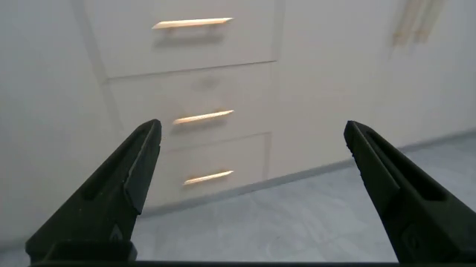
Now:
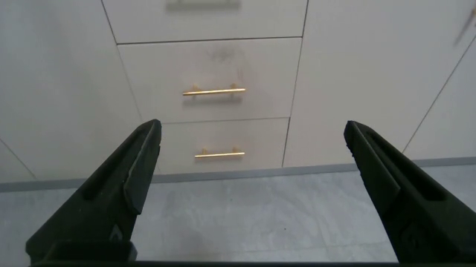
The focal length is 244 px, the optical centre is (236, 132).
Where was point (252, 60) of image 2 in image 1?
[234, 85]
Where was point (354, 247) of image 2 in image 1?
[340, 240]
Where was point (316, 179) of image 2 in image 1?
[294, 187]
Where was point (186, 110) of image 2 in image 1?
[174, 138]
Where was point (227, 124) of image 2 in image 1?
[214, 147]
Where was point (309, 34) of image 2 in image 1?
[280, 59]
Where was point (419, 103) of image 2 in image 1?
[366, 107]
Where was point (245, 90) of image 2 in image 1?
[230, 112]
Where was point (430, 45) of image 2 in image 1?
[368, 61]
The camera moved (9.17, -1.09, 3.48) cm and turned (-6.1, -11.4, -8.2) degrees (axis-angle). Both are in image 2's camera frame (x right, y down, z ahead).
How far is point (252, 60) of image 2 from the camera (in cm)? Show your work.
Match in image 1: (234, 85)
Lens distortion: small
Corrected for the turn = (234, 85) rotated by (6.1, 11.4, 8.2) degrees = (293, 60)
Disparity in x = 293 − 252 = 41 px
Pixels from centre = 293 − 236 = 57 px
Depth = (focal length × move right − pixels from centre × move ahead) / disparity = (244 × 9.17 − 57 × 3.48) / 41 = (2237.48 − 198.36) / 41 = 2039.12 / 41 = 49.7 cm
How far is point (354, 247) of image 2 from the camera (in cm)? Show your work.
Match in image 1: (340, 240)
Lens distortion: small
Corrected for the turn = (340, 240) rotated by (6.1, 11.4, 8.2) degrees = (380, 237)
Disparity in x = 380 − 354 = 26 px
Pixels from centre = 380 − 236 = 144 px
Depth = (focal length × move right − pixels from centre × move ahead) / disparity = (244 × 9.17 − 144 × 3.48) / 26 = (2237.48 − 501.12) / 26 = 1736.36 / 26 = 66.8 cm
